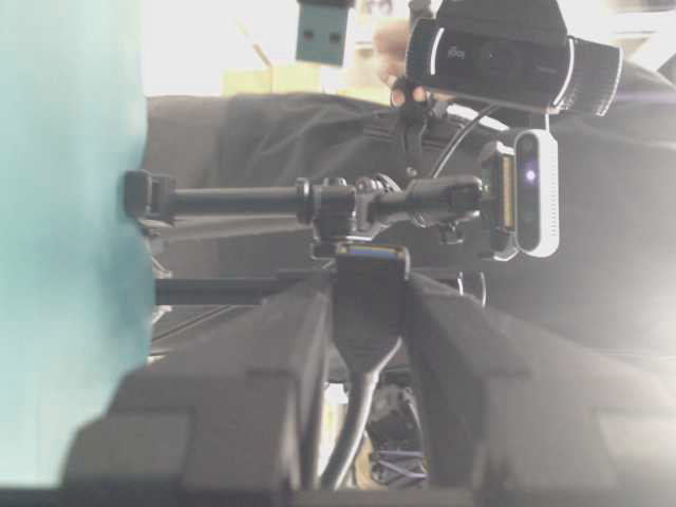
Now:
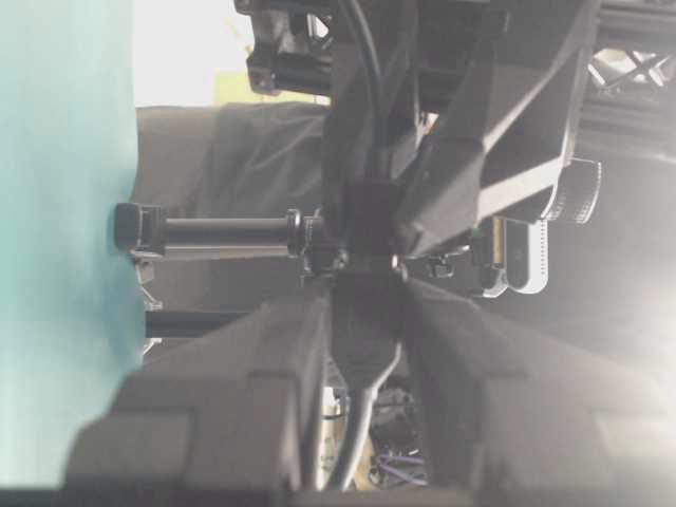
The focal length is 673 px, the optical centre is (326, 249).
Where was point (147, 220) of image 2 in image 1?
[156, 189]
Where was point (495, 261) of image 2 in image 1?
[506, 224]
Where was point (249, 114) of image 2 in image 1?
[259, 98]
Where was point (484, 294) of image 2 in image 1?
[494, 257]
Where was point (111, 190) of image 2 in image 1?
[119, 157]
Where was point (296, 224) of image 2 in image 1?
[305, 192]
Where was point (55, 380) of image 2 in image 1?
[64, 340]
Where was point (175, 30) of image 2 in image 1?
[186, 25]
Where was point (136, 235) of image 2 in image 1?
[146, 201]
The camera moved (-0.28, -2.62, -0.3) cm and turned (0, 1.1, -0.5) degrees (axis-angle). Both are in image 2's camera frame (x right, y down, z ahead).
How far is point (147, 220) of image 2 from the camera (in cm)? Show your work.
Same point in image 1: (156, 189)
Lens distortion: small
With the camera's turn undone = (156, 189) rotated by (0, -1.1, 0.5) degrees = (143, 187)
Disparity in y = 187 - 220 = -33 px
Pixels from centre = 187 - 249 = -62 px
Depth = (focal length * move down - pixels from centre * move ahead) / disparity = (673 * (-2.62) - (-62) * (-0.3)) / (-33) = (-1763.26 - 18.6) / (-33) = -1781.86 / (-33) = 54.0 cm
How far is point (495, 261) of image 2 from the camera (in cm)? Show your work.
Same point in image 1: (506, 224)
Lens distortion: small
With the camera's turn undone = (506, 224) rotated by (0, -1.1, 0.5) degrees = (492, 226)
Disparity in y = 226 - 261 = -35 px
Pixels from centre = 226 - 249 = -23 px
Depth = (focal length * move down - pixels from centre * move ahead) / disparity = (673 * (-2.62) - (-23) * (-0.3)) / (-35) = (-1763.26 - 6.9) / (-35) = -1770.16 / (-35) = 50.6 cm
